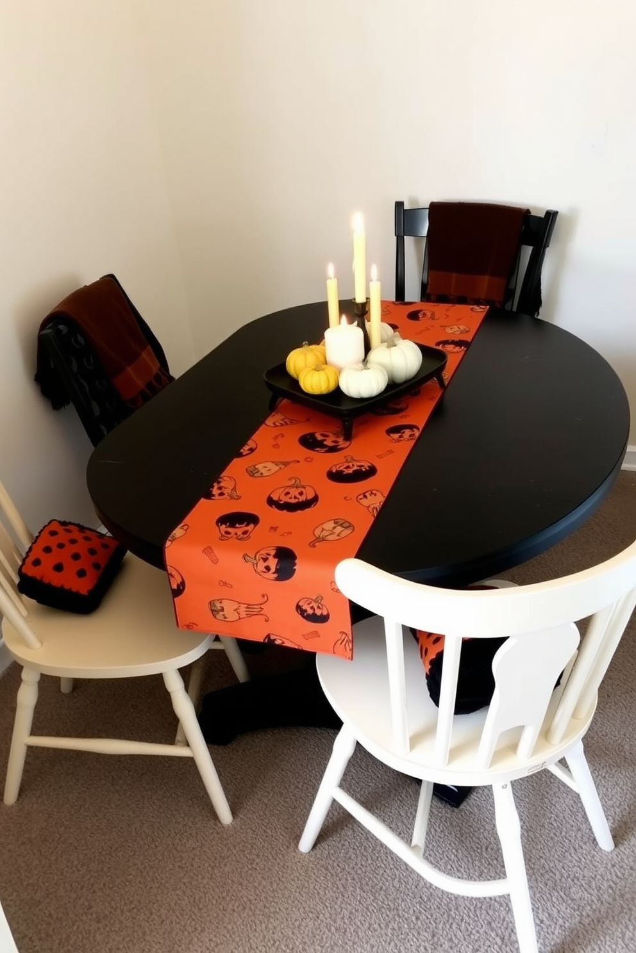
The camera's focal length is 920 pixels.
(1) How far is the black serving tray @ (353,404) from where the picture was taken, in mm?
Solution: 1901 mm from the camera.
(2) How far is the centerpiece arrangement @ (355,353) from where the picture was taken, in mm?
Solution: 1981 mm from the camera.
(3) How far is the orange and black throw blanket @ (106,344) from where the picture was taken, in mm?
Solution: 2576 mm from the camera.
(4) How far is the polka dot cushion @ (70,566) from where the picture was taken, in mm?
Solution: 2029 mm from the camera.
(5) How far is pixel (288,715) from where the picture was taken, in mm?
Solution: 2258 mm from the camera.
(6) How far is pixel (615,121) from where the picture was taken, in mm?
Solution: 2611 mm from the camera.
